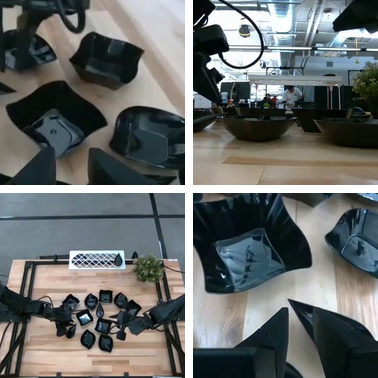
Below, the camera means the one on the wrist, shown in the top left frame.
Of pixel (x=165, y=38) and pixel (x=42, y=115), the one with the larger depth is pixel (x=165, y=38).
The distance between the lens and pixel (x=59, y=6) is 326 millimetres.
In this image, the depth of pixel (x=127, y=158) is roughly 307 millimetres.
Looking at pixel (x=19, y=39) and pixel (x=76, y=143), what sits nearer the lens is pixel (x=76, y=143).
